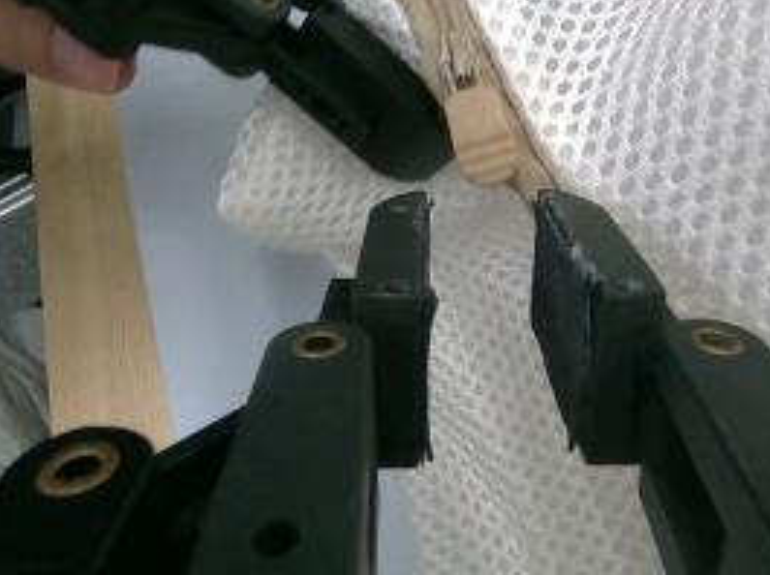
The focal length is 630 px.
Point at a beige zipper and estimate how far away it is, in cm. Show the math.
Position in the image: (495, 155)
Opposite edges: (442, 103), (499, 75)
Size in pixels = √((499 − 442)² + (103 − 75)²) = 64 px
True size ≈ 1.2 cm
Distance = focal length × true size / size in pixels = 630 × 1.2 / 64 = 11.8 cm
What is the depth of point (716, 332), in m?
0.069
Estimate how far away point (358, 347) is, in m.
0.070
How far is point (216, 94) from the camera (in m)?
0.256
